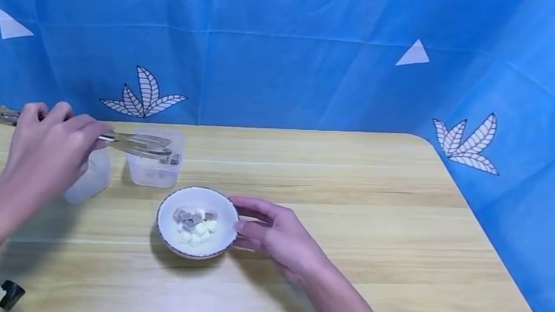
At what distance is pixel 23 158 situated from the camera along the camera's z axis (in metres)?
0.338

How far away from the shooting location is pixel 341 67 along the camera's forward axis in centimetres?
64.6

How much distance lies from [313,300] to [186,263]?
17.7 centimetres

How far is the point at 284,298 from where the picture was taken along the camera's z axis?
53.8cm

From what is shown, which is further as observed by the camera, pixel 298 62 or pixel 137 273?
pixel 298 62

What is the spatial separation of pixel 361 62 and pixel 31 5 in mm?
514

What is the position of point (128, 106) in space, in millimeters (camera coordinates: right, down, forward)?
(-265, -97, 626)

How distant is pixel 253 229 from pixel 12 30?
0.464m

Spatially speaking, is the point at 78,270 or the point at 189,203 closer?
the point at 78,270

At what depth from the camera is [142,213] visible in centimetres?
55.3

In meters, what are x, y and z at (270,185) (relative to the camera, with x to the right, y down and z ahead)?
(-0.013, 0.056, 0.650)

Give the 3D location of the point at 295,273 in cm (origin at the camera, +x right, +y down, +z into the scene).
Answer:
(1.9, 15.5, 46.7)

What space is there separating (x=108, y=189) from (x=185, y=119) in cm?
20.6

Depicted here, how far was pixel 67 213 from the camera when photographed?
51.7 centimetres

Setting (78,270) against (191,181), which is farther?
(191,181)

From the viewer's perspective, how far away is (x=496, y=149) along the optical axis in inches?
28.00

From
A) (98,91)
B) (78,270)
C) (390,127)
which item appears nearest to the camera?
(78,270)

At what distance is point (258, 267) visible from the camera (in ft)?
1.835

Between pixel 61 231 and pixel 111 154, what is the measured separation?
0.168 m

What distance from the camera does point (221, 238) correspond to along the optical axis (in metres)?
0.519

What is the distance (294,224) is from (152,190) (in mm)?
244

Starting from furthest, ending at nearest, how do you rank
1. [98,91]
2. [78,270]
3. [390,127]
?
[390,127]
[98,91]
[78,270]

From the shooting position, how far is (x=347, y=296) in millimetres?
449
